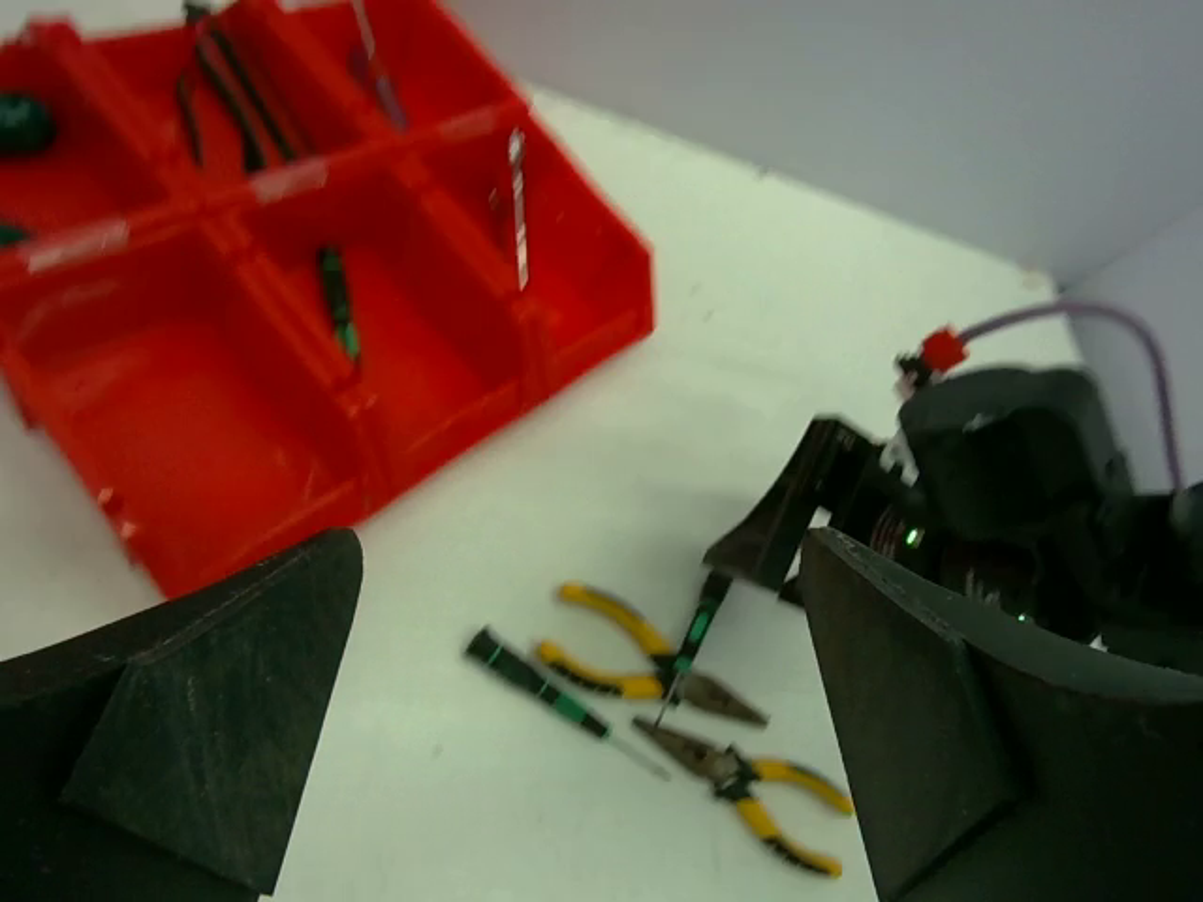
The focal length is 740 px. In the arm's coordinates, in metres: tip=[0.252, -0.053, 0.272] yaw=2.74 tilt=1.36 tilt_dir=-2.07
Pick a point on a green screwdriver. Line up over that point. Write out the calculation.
Green screwdriver: at (339, 301)
Going straight down, the gripper lands at: (369, 712)
Gap right in the image ≈ -0.054 m
Gap up in the image ≈ 0.243 m
Image right, in the arm's axes = (cos(yaw), sin(yaw)) = (cos(2.74), sin(2.74)) = (-0.920, 0.391)
Image up, in the arm's axes = (-sin(yaw), cos(yaw)) = (-0.391, -0.920)
Move = gap right × image right + gap up × image up = -0.054 × (-0.920, 0.391) + 0.243 × (-0.391, -0.920) = (-0.045, -0.245) m
Target = tip + move = (0.252, -0.053) + (-0.045, -0.245) = (0.207, -0.298) m
Length of the move = √((-0.045)² + (-0.245)²) = 0.249 m
Lined up before moving (within 0.02 m)? 0.249 ≥ 0.02, so no
